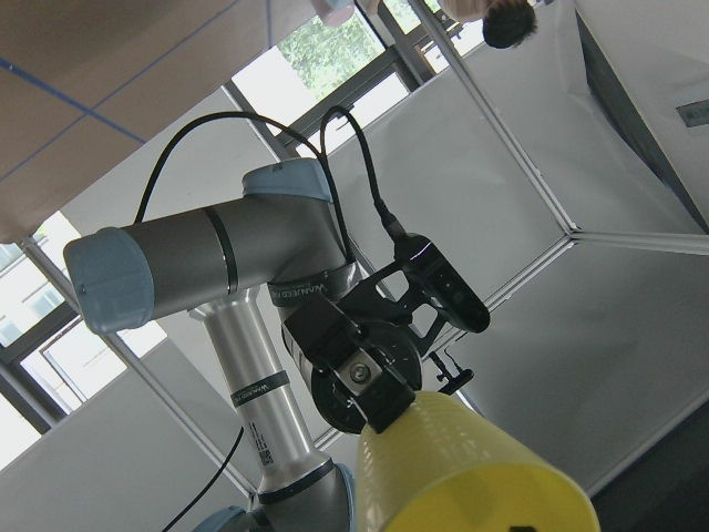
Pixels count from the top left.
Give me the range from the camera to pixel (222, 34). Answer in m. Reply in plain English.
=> Pixel (222, 34) sits 1.01 metres from the camera.
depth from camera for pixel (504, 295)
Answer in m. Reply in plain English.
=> Judging by eye, pixel (504, 295) is 1.47 metres from the camera.
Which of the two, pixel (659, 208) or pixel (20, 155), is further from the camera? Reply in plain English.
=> From the camera's viewpoint, the farther of pixel (659, 208) and pixel (20, 155) is pixel (659, 208).
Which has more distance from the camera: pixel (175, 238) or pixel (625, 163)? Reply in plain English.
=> From the camera's viewpoint, the farther of pixel (625, 163) and pixel (175, 238) is pixel (625, 163).
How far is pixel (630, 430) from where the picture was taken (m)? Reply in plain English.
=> The photo places pixel (630, 430) at a depth of 2.92 metres.
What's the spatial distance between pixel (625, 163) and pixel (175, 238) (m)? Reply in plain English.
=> The straight-line distance between pixel (625, 163) and pixel (175, 238) is 3.12 metres.
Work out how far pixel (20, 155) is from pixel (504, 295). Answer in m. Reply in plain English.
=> Measured in 3D, the distance from pixel (20, 155) to pixel (504, 295) is 1.19 metres.
